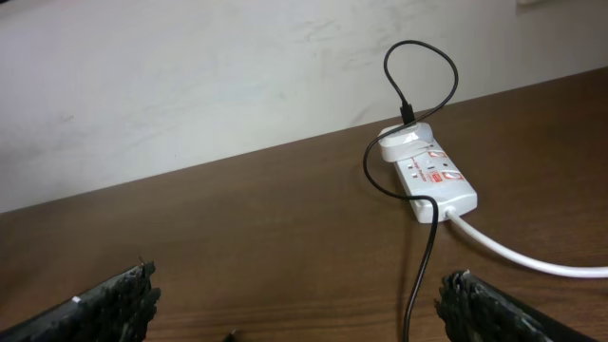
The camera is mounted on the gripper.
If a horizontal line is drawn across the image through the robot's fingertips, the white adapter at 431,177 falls above it.
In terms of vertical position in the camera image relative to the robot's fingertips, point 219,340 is further down.
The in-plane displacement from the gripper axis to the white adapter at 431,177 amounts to 152 mm right and 87 mm down.
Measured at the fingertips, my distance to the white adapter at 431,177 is 311 mm.
